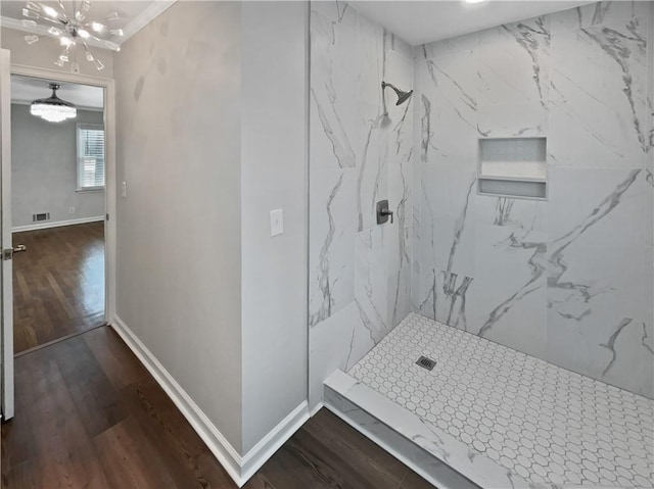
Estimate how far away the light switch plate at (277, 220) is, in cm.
161.7
